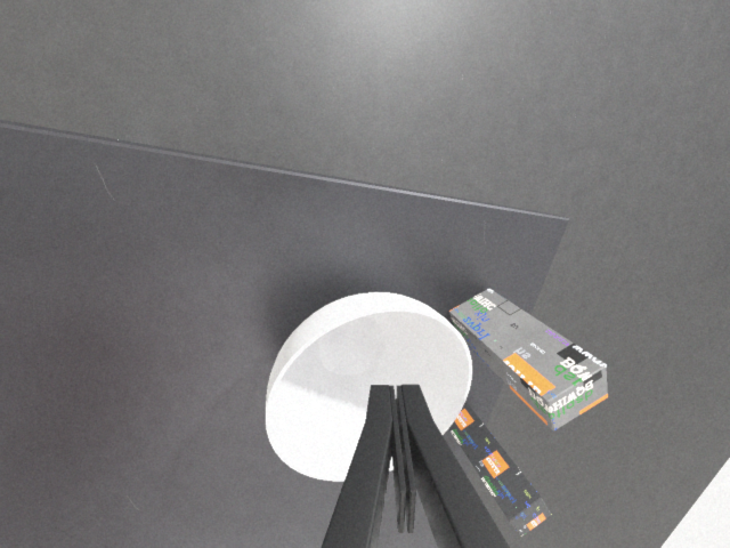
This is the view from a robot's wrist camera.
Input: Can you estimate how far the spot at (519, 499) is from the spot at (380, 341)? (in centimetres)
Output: 18.5 cm.
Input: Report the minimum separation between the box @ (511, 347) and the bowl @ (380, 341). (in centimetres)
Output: 2.3 cm.
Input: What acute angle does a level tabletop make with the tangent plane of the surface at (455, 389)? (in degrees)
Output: 87 deg.
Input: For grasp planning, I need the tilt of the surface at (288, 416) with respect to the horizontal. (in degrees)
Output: 66 deg.
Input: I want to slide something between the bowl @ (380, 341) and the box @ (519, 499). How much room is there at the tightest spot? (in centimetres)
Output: 8.8 cm.
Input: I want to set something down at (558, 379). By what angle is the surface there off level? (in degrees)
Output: 90 deg.
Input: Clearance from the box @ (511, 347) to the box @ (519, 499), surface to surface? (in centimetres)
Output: 10.2 cm.
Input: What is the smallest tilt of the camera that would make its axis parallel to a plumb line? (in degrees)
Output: 28 deg.
